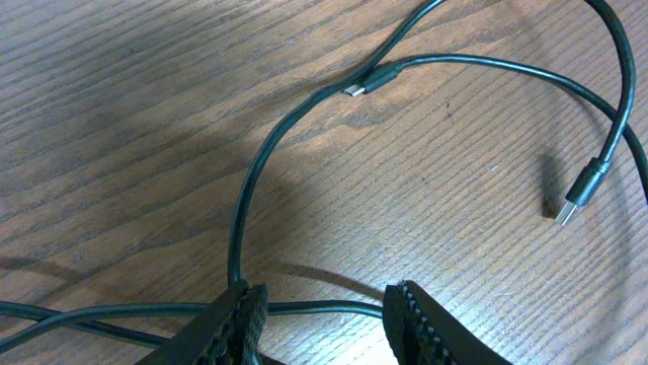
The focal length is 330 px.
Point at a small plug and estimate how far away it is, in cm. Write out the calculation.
Pixel: (585, 186)
Edge pixels: (560, 223), (601, 161)
Span in the image = √((601 − 560)² + (223 − 161)²) = 74 px
Physical span ≈ 3.5 cm
Distance from the camera = focal length × physical span / span in the image = 330 × 3.5 / 74 = 15.6 cm
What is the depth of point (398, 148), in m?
0.169
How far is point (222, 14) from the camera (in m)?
0.173
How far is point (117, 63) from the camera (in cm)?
16.2
